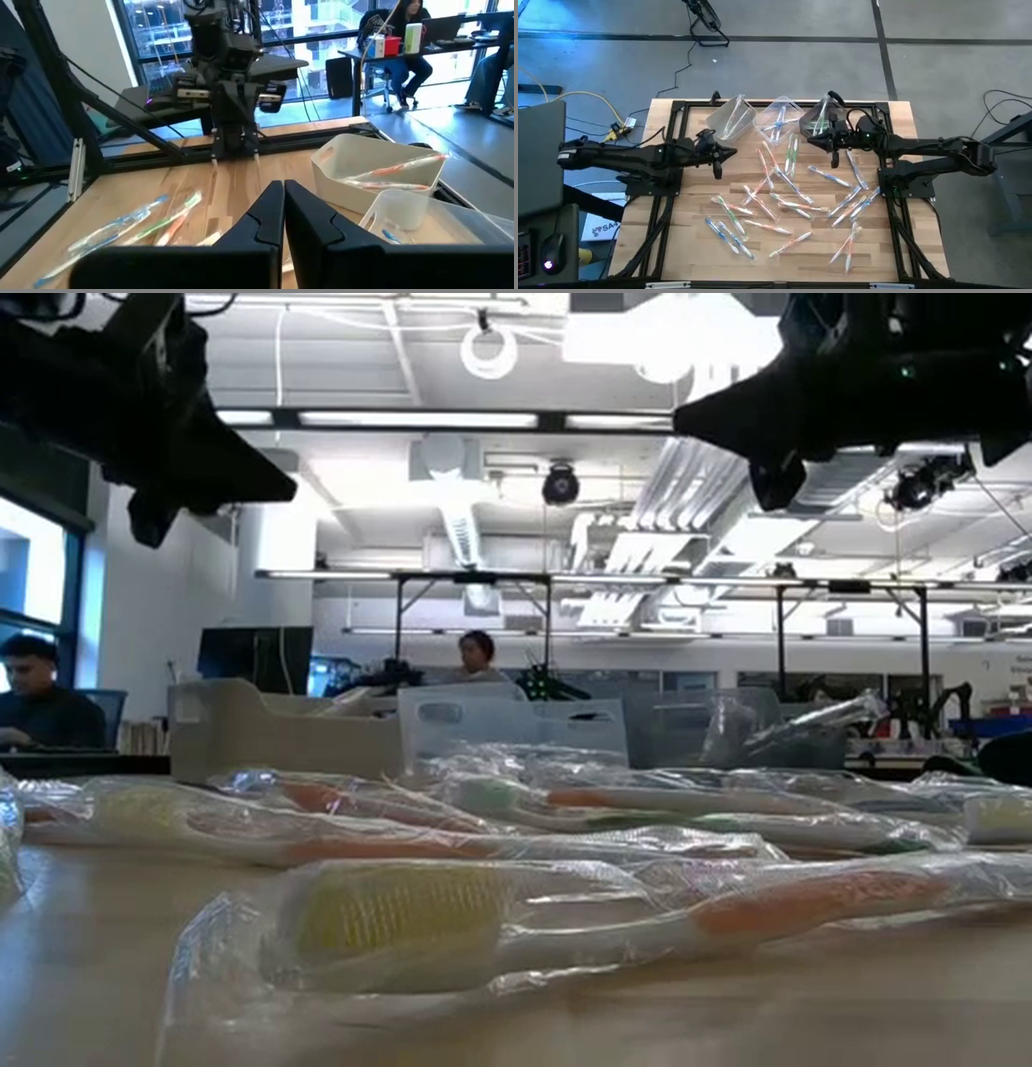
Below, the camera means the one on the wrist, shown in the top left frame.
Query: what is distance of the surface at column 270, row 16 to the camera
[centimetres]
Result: ~335.6 centimetres
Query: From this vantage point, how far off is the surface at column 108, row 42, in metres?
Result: ~3.122 metres
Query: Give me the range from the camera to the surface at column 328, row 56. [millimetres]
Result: ~3558 millimetres
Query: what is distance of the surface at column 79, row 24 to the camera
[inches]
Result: ~118.3 inches
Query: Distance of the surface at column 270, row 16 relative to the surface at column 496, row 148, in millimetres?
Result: ~2783 millimetres
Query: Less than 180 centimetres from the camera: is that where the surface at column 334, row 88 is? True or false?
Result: False
